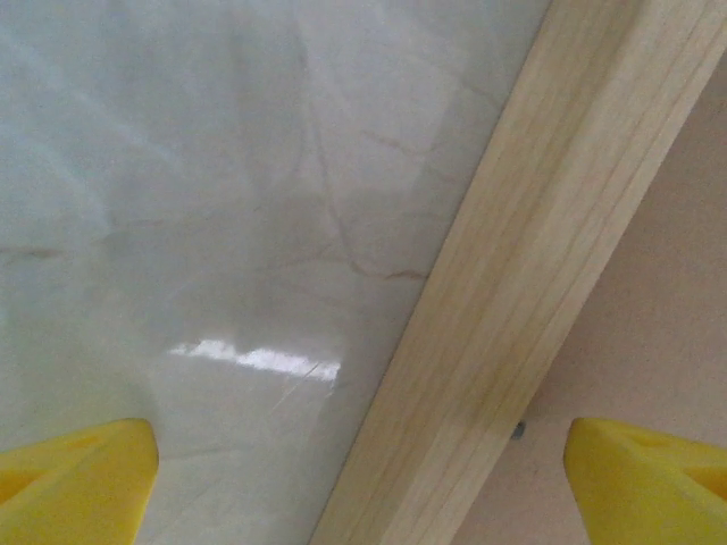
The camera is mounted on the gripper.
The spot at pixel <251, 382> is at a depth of 9.7cm.
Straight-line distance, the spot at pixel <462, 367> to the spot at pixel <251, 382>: 4.6cm.
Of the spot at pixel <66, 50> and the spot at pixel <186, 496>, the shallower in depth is the spot at pixel <66, 50>.
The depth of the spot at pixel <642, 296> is 12.2cm.
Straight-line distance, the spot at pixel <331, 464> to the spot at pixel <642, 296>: 9.5cm.
